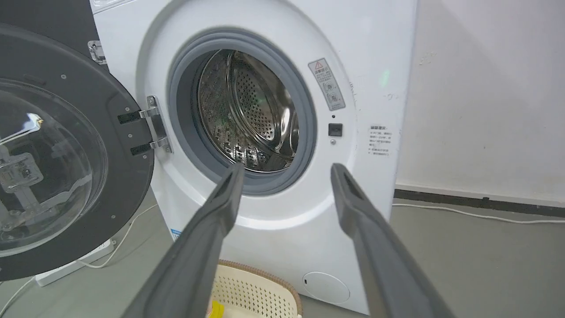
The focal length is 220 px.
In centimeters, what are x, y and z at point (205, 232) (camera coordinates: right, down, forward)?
(-2.6, 2.6, 7.4)

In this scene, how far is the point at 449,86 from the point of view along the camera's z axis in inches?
27.02

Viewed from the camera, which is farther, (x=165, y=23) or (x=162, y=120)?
(x=162, y=120)

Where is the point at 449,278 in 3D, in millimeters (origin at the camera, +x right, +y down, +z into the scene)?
(471, 342, 585)

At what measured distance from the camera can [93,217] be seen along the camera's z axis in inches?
17.87

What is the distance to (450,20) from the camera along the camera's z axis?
2.017 ft

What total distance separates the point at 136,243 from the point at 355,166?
90.0 centimetres

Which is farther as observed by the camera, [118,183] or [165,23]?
[118,183]

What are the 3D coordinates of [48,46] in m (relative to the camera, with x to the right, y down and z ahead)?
(-0.393, -0.188, 0.342)

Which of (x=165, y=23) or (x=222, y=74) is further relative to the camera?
(x=222, y=74)

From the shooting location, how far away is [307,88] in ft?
1.15

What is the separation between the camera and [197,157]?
517 millimetres

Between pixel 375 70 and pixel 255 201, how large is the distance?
358mm

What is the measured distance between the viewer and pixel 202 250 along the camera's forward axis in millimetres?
69

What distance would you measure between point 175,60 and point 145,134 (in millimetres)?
179

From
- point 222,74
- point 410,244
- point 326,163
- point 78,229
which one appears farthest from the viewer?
point 410,244

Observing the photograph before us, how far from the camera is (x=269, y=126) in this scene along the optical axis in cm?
82.0

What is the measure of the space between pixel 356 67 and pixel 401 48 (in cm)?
5.6

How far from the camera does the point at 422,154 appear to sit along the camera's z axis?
0.81 meters

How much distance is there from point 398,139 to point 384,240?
0.913 feet

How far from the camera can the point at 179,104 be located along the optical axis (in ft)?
1.57

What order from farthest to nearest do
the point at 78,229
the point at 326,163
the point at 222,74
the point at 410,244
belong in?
the point at 410,244 → the point at 222,74 → the point at 78,229 → the point at 326,163

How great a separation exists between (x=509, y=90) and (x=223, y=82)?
863 mm
